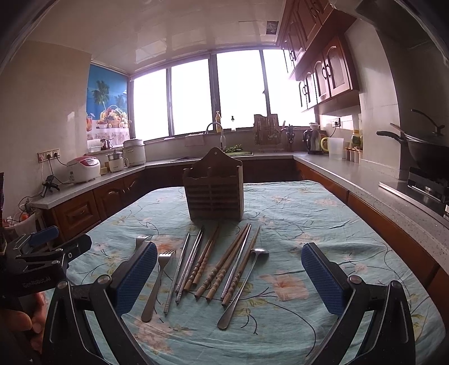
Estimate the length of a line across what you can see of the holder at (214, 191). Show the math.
Real span: about 19.5 cm
Edge pixels: (211, 148), (215, 219)
Apparent span = sqrt((215 - 211)^2 + (219 - 148)^2) = 71 px
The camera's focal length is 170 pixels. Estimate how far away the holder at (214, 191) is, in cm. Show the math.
Depth = focal length * real span / apparent span = 170 * 19.5 / 71 = 46.7 cm
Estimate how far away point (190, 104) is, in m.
2.080
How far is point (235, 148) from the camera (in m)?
1.624
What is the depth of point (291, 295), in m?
0.195
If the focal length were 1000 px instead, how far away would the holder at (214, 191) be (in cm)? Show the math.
Depth = focal length * real span / apparent span = 1000 * 19.5 / 71 = 274.6 cm
